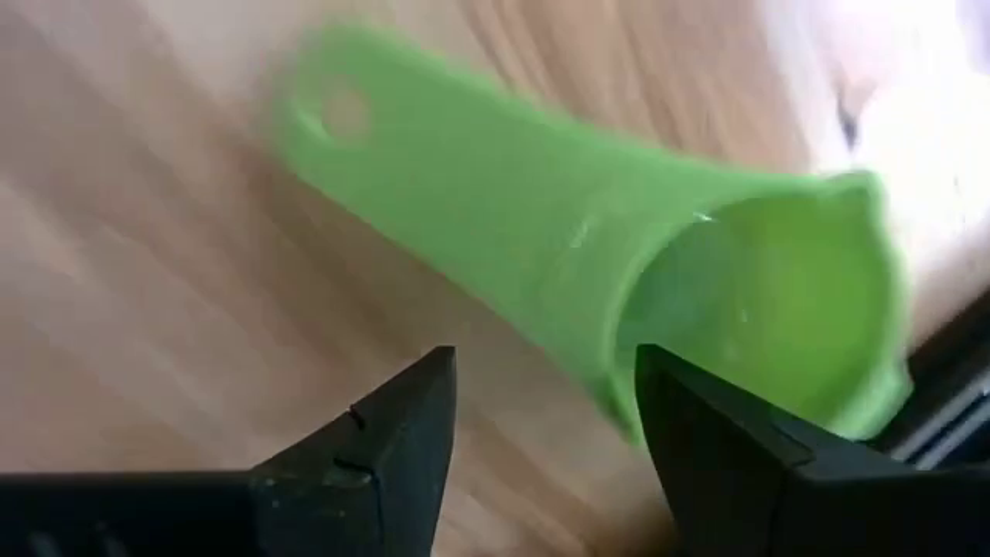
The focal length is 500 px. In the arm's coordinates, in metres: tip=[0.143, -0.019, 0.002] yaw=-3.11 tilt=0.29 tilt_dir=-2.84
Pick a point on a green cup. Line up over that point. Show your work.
Green cup: pixel (624, 245)
Going straight down, the gripper lands at: (526, 331)
Gap right in the picture: about 0.010 m
Gap up in the picture: about 0.028 m
Picture right, in the arm's axes = (cos(yaw), sin(yaw)) = (cos(-3.11), sin(-3.11)) = (-1.000, -0.032)
Picture up, in the arm's axes = (-sin(yaw), cos(yaw)) = (0.032, -1.000)
Move = gap right * picture right + gap up * picture up = 0.010 * (-1.000, -0.032) + 0.028 * (0.032, -1.000) = (-0.009, -0.028) m
Target = tip + move = (0.143, -0.019) + (-0.009, -0.028) = (0.134, -0.047) m
Length of the move = sqrt((-0.009)^2 + (-0.028)^2) = 0.029 m
Lined up already (within 0.02 m)? 0.029 >= 0.02, so no
